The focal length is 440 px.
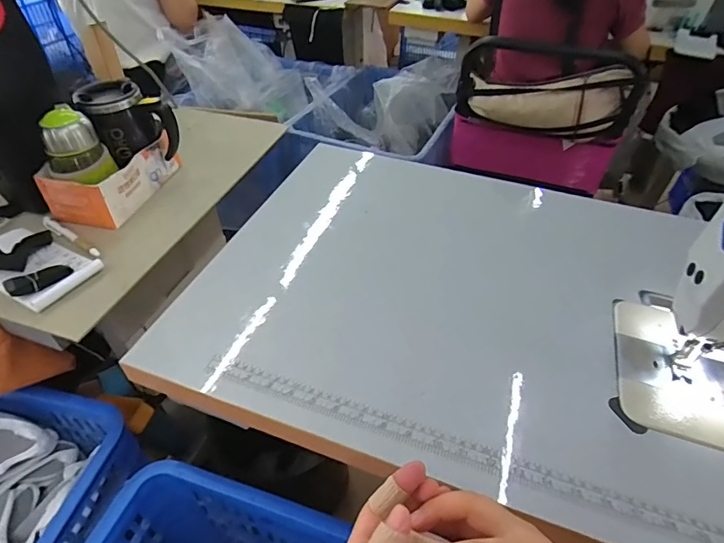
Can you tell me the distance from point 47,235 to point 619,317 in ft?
2.442

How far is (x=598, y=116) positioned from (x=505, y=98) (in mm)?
212

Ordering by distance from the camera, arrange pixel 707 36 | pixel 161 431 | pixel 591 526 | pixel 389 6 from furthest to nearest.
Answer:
1. pixel 389 6
2. pixel 707 36
3. pixel 161 431
4. pixel 591 526

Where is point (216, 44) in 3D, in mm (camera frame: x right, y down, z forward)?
(-451, -702, 1371)

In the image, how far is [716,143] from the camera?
3.536ft

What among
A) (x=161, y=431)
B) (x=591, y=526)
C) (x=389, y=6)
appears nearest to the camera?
(x=591, y=526)

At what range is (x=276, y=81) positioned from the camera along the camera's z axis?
4.955 feet

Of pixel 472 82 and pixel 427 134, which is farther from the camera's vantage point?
pixel 427 134

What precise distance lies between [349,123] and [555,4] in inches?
22.24

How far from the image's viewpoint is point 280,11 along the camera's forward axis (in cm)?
157.1

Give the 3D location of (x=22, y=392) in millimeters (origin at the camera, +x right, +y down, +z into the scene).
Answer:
(-497, 178, 649)

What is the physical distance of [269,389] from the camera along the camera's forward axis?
46.6 centimetres

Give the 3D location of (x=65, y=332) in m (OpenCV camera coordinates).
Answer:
(-0.330, 0.068, 0.493)

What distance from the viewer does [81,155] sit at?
589 mm

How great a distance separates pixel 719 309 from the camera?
392mm

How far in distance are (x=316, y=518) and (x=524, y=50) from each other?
45.93 inches

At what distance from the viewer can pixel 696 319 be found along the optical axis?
41.5 centimetres

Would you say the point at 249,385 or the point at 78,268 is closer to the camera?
the point at 249,385

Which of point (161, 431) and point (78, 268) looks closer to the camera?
point (78, 268)

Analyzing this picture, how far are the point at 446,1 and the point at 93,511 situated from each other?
63.38 inches

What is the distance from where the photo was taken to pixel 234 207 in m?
1.185

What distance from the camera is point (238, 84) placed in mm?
1376

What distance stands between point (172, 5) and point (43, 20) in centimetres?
48.8
